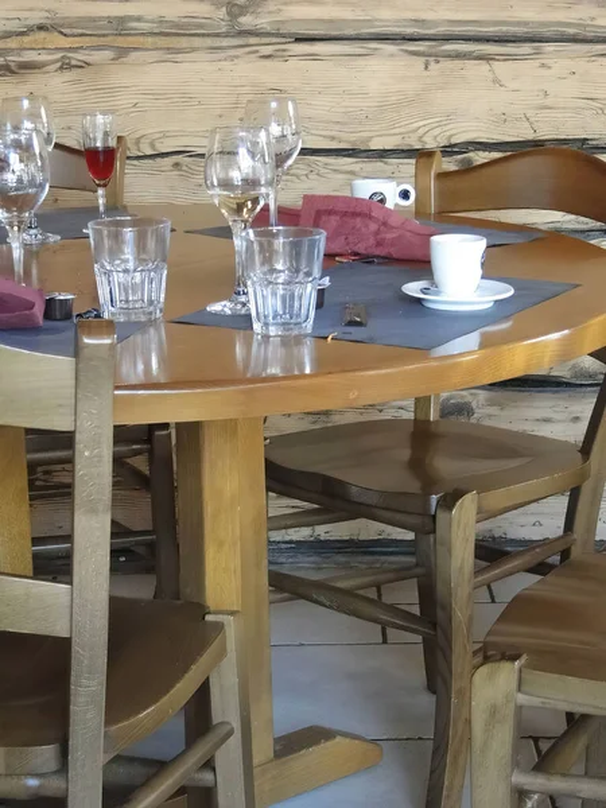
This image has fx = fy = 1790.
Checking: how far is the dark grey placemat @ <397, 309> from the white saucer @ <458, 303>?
About 6 centimeters.
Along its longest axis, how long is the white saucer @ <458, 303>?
11 centimeters.
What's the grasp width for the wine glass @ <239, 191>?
It's about 7 centimeters across.
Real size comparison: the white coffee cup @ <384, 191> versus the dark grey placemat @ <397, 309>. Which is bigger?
Looks like the dark grey placemat.
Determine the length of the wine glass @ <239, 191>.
19 centimeters end to end.
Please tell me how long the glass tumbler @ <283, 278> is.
About 10 centimeters.
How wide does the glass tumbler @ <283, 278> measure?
7 centimeters
